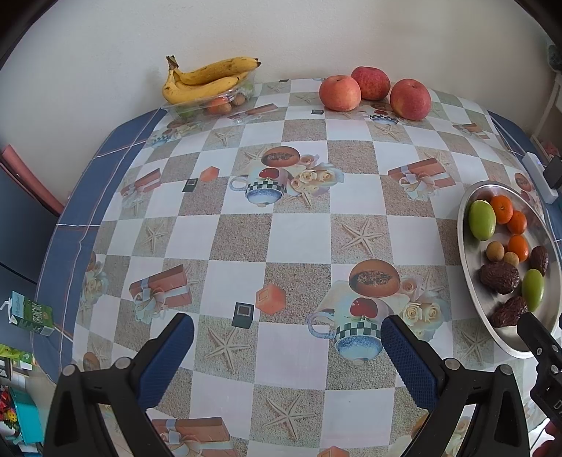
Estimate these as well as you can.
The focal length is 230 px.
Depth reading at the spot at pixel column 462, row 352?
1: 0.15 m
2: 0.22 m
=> 1
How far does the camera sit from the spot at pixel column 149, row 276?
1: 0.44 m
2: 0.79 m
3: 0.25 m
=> 3
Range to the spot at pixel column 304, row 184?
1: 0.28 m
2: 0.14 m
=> 1
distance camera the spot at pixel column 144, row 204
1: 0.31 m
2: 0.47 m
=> 1
